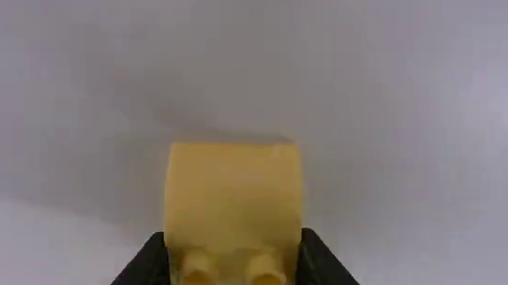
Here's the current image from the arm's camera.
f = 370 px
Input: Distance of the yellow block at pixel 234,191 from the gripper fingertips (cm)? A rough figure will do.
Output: 2
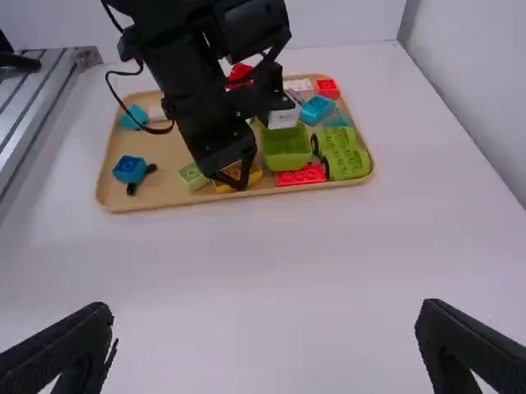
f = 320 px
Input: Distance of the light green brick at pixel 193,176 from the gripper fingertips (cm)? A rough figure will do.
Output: 34
